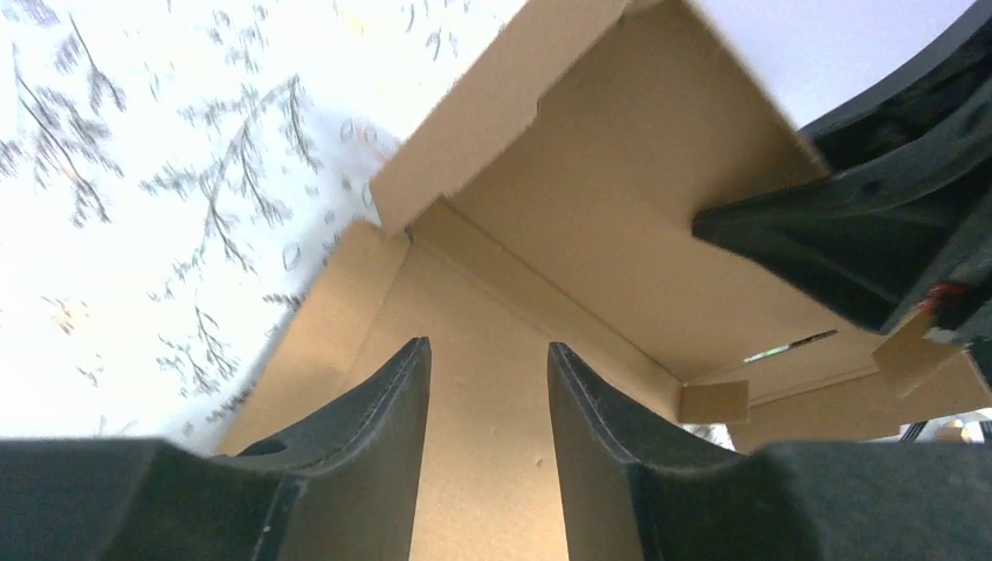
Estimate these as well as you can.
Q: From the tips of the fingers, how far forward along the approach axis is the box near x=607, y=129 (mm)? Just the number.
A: 84
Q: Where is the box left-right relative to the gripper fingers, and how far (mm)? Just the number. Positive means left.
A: -43
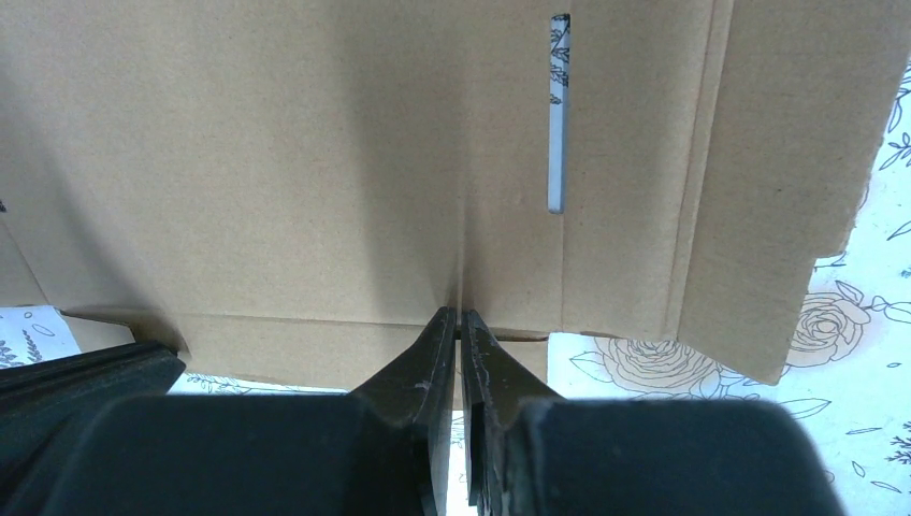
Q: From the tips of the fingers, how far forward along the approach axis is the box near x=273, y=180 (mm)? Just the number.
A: 28
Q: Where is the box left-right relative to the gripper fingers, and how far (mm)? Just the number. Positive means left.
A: 56
